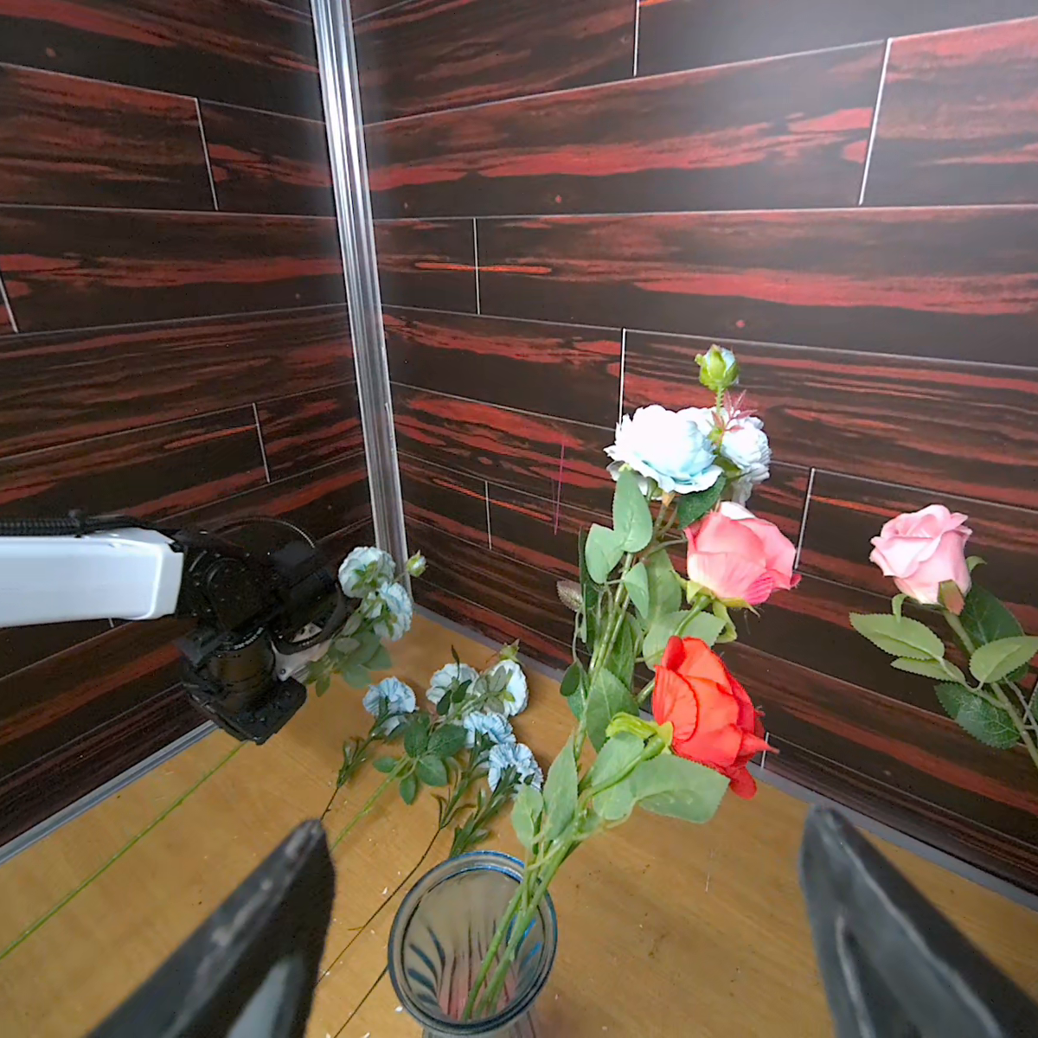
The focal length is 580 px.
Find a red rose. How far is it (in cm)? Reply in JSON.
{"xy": [702, 701], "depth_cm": 31.6}
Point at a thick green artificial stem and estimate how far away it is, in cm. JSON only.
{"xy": [1002, 701], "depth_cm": 38.4}
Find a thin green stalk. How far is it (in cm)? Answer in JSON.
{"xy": [166, 812], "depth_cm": 68.6}
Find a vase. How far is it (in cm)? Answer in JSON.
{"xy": [449, 917], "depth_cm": 38.6}
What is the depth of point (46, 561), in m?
0.382
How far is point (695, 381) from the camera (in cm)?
63.8
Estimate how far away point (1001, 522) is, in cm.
51.9
